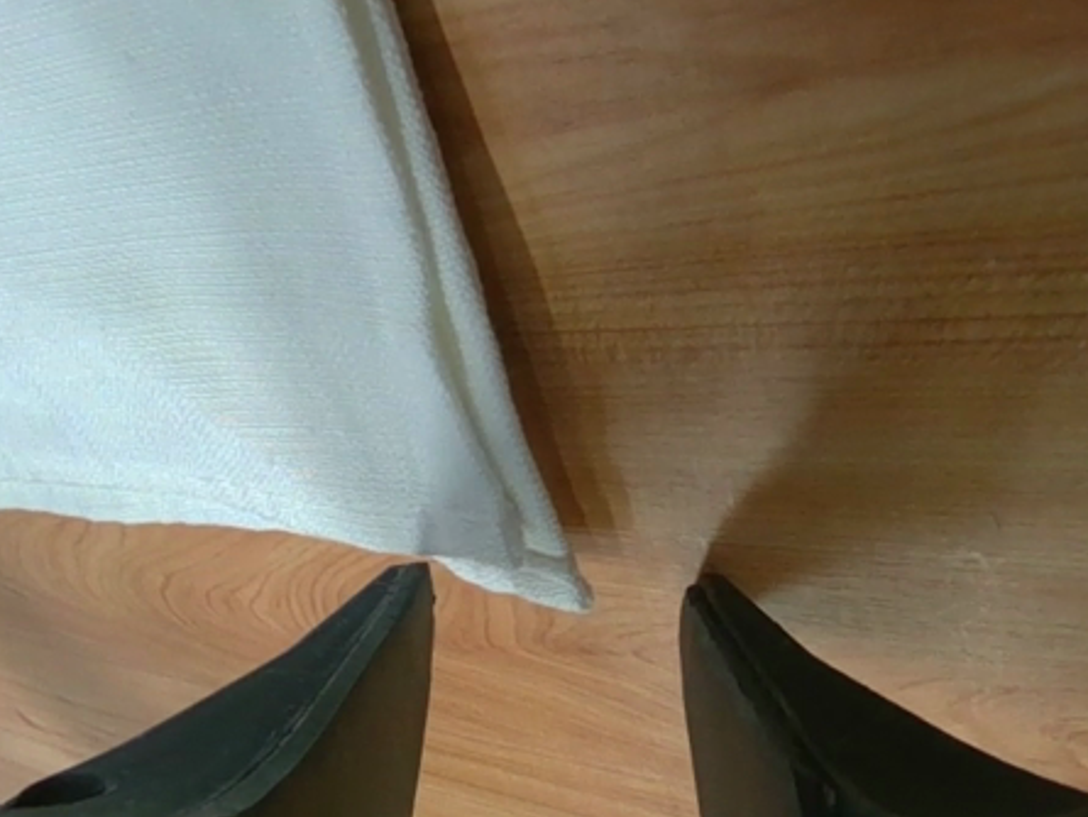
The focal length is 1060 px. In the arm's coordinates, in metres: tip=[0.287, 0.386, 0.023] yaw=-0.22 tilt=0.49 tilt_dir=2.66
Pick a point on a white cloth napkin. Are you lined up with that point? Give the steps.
White cloth napkin: pixel (1, 245)
Spot straight below the gripper: (559, 594)
Error right in the image: about -0.097 m
Error up in the image: about 0.031 m
Image right, in the arm's axes = (cos(yaw), sin(yaw)) = (cos(-0.22), sin(-0.22)) = (0.976, -0.218)
Image up, in the arm's axes = (-sin(yaw), cos(yaw)) = (0.218, 0.976)
Move = error right * image right + error up * image up = -0.097 * (0.976, -0.218) + 0.031 * (0.218, 0.976) = (-0.088, 0.051) m
Goal = tip + move = (0.287, 0.386) + (-0.088, 0.051) = (0.199, 0.437) m
Distance to move = sqrt((-0.088)^2 + 0.051^2) = 0.102 m
Lined up (within 0.02 m)? 0.102 >= 0.02, so no
